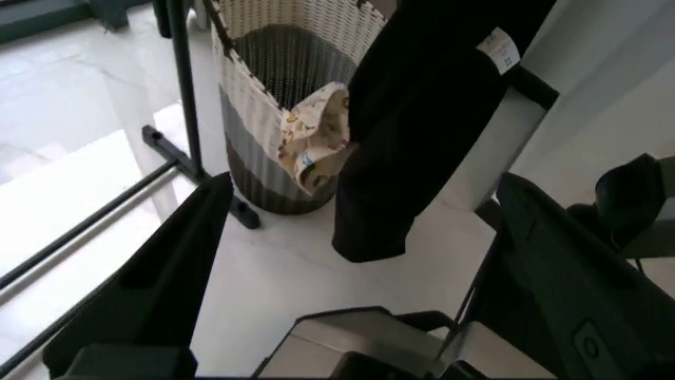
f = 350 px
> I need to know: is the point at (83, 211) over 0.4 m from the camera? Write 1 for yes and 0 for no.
1
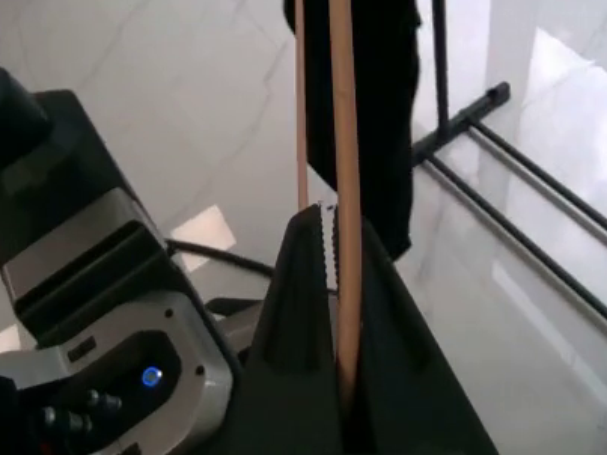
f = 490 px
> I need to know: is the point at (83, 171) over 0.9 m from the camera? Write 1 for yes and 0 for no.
0
